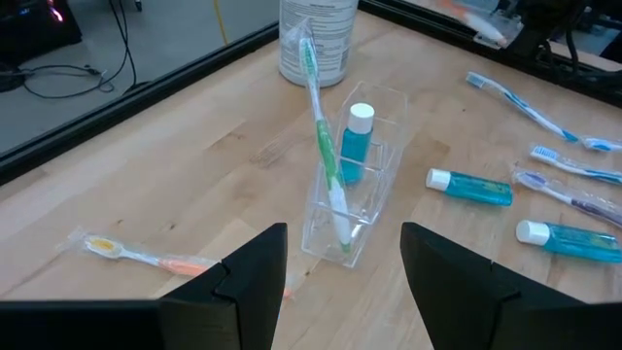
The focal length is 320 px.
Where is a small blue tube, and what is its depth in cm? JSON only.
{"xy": [565, 239], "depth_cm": 31.2}
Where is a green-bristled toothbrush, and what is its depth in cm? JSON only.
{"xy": [307, 49], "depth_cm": 24.0}
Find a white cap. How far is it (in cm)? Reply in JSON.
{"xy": [532, 231], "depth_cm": 31.5}
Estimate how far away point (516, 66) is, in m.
0.559
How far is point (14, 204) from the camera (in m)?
0.302
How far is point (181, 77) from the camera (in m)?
0.432
